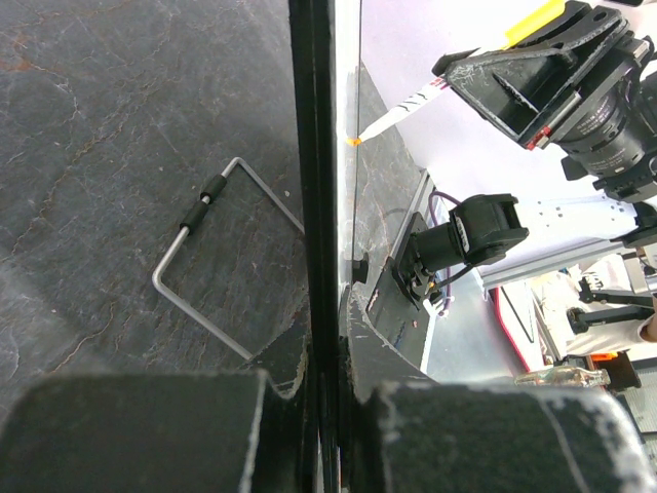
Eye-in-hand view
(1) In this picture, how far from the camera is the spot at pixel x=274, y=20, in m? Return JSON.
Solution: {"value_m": 0.489}
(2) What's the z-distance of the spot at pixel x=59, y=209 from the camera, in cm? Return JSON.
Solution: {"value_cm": 20.4}
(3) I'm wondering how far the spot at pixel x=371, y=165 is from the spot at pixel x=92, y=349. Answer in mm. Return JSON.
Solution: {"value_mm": 467}
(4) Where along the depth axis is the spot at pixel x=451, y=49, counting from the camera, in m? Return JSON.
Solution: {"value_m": 0.718}
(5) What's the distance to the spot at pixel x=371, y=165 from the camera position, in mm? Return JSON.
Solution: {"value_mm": 595}
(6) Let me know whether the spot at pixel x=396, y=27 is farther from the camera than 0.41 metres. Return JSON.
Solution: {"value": true}
